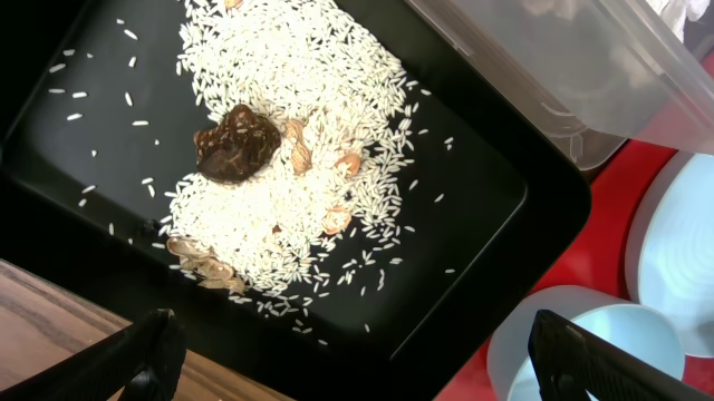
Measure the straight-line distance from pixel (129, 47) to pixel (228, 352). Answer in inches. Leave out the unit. 6.2
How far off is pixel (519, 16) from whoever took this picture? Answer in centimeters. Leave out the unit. 17.9
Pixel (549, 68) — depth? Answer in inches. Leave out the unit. 7.8
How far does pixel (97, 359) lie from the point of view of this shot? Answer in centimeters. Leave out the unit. 6.7
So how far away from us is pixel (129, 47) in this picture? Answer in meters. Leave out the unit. 0.170
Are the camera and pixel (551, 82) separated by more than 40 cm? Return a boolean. False
